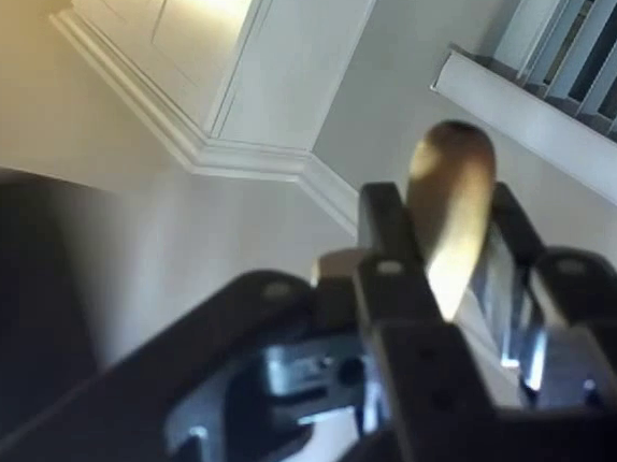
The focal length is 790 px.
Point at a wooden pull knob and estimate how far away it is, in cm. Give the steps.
Position in the image: (454, 174)
Opposite edges: (410, 212), (489, 225)
Apparent size = sqrt((489 - 410)^2 + (225 - 212)^2) = 80 px
Physical size ≈ 1.6 cm
Depth = focal length * physical size / apparent size = 790 * 1.6 / 80 = 15.8 cm
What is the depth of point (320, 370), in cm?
12.0
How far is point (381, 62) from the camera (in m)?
1.90
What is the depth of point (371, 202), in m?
0.16
